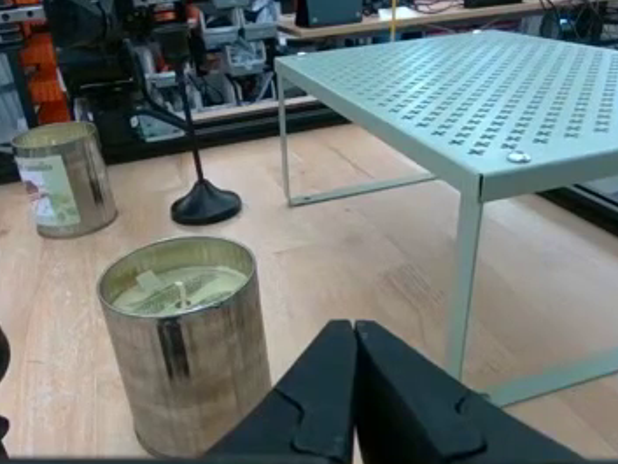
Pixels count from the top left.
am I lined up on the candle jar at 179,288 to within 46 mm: no
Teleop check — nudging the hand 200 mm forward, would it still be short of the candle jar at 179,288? no
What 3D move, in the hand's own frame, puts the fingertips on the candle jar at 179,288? 68 mm left, then 66 mm down, then 167 mm forward
